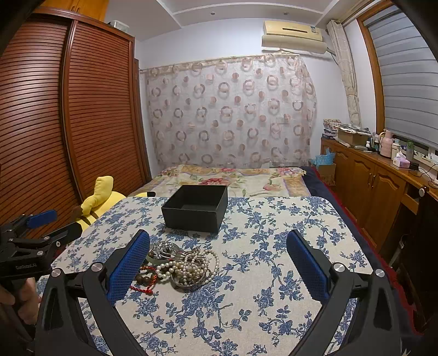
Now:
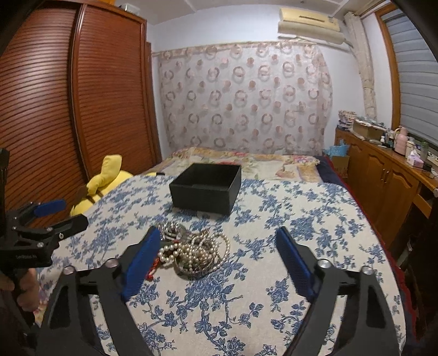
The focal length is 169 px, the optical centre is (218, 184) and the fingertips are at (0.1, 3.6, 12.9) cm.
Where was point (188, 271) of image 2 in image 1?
[183, 285]
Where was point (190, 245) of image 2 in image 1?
[184, 262]
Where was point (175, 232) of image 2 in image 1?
[169, 251]
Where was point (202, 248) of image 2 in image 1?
[195, 264]
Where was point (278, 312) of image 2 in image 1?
[265, 316]
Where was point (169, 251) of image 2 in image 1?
[165, 268]
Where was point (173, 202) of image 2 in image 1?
[166, 223]
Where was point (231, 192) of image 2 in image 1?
[218, 212]
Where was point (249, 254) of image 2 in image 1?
[237, 267]
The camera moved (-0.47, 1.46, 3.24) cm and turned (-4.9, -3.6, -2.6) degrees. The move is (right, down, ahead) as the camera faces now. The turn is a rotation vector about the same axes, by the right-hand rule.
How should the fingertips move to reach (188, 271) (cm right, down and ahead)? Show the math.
In image 1: (183, 285)
Lens distortion: too large to triangulate
Estimated depth ≈ 20.7 cm
Right of the camera ≈ -4.1 cm
Down from the camera ≈ 11.9 cm
Offset = (right, down, depth) − fingertips = (-4.1, 11.9, 20.7) − (0.1, 3.6, 12.9) = (-4.2, 8.3, 7.8) cm
If I closed now, would that point be between the fingertips? no
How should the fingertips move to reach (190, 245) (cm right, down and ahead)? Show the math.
In image 1: (184, 262)
Lens distortion: small
With the camera's turn undone = (184, 262) rotated by (4.9, 3.6, 2.6) degrees = (193, 243)
Disparity in x = 193 − 190 = 3 px, too small to triangulate
Estimated depth ≈ 24.0 cm
Right of the camera ≈ -4.1 cm
Down from the camera ≈ 9.1 cm
Offset = (right, down, depth) − fingertips = (-4.1, 9.1, 24.0) − (0.1, 3.6, 12.9) = (-4.2, 5.5, 11.1) cm
If I closed now, would that point be between the fingertips? no
